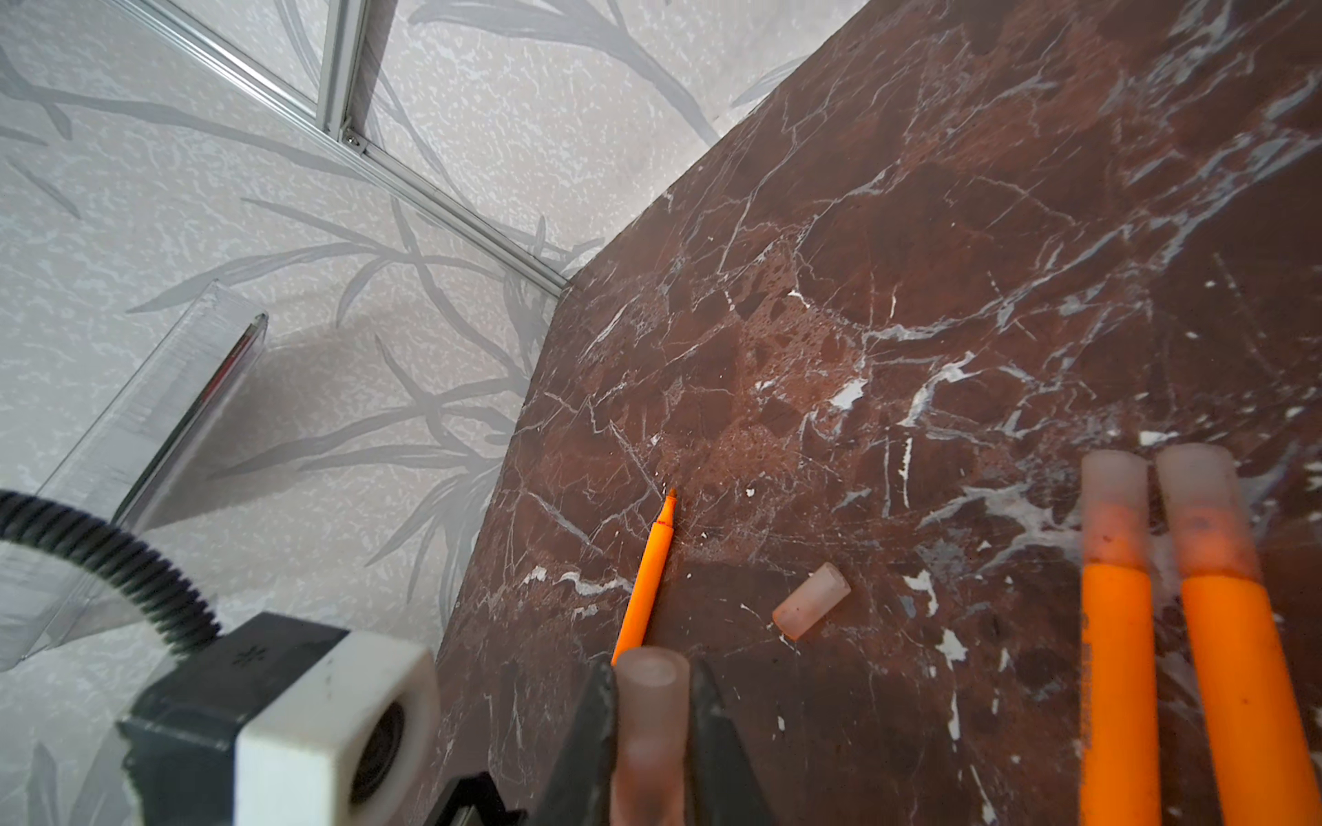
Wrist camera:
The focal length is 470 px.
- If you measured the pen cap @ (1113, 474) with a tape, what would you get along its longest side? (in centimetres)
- Approx. 3.4 cm
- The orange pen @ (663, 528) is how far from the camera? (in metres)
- Approx. 0.320 m
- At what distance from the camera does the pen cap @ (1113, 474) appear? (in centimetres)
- Approx. 14.9 cm
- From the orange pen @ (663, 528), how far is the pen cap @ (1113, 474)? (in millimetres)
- Approx. 226 mm
